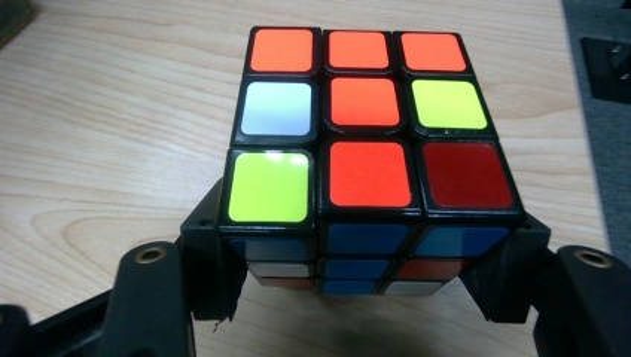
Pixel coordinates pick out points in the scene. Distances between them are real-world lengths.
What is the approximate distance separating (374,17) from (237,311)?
178 millimetres

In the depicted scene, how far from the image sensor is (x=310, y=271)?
0.08 meters

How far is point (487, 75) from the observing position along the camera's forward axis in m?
0.17

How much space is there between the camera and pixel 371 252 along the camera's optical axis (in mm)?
66

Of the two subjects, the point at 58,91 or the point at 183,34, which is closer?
the point at 58,91

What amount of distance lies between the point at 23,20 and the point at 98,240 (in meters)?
0.17

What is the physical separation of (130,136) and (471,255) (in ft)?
0.49

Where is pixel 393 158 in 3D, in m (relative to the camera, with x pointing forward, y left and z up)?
(0.061, -0.015, 0.004)

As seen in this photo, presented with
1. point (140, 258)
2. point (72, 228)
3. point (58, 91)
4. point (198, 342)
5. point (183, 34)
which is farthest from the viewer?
point (183, 34)

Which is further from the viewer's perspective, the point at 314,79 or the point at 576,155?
the point at 576,155

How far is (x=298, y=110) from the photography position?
68mm

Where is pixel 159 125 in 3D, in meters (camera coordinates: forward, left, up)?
(0.152, 0.073, 0.025)

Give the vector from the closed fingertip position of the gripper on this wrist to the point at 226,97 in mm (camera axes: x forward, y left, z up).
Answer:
(49, 53, 47)

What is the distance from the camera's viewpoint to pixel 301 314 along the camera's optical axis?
109mm

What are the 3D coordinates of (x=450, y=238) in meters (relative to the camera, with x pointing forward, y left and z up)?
(0.061, -0.025, -0.011)

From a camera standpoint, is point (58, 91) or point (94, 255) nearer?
point (94, 255)

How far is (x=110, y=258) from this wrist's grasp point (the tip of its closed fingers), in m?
0.09

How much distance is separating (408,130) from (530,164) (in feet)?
0.34

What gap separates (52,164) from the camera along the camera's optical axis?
142mm

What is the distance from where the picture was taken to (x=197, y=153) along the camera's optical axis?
144 millimetres

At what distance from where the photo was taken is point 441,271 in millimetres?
76

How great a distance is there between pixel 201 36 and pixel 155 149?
0.08m

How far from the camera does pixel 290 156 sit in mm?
63

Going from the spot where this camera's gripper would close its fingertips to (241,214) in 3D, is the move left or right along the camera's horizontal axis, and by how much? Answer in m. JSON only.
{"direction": "left", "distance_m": 0.022}

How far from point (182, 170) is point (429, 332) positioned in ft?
0.37

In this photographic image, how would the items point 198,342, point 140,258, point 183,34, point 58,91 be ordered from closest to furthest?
point 140,258
point 198,342
point 58,91
point 183,34

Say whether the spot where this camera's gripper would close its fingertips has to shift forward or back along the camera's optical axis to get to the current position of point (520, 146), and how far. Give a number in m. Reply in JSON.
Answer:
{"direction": "forward", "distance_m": 0.031}
